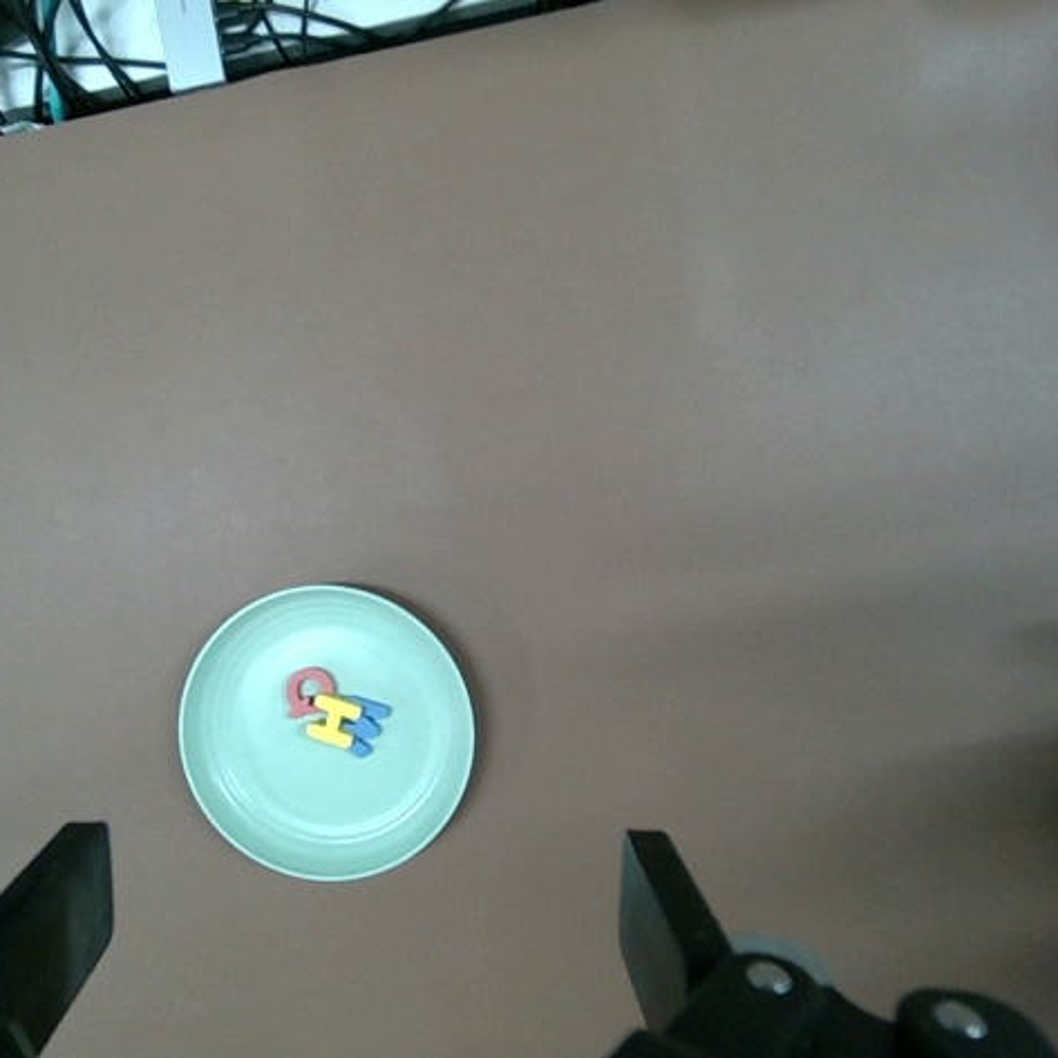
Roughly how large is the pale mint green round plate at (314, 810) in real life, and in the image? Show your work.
Real size ≈ 19.8 cm
Edge pixels: (325, 587), (325, 880)
Apparent size = 880 - 587 = 293 px
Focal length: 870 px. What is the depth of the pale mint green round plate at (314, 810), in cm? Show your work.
Depth = focal length · real size / apparent size = 870 · 19.8 / 293 = 58.8 cm
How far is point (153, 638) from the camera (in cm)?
60.9
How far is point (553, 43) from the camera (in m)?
0.576
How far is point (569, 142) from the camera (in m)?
0.576
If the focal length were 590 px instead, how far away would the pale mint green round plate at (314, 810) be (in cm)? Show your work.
Depth = focal length · real size / apparent size = 590 · 19.8 / 293 = 39.9 cm
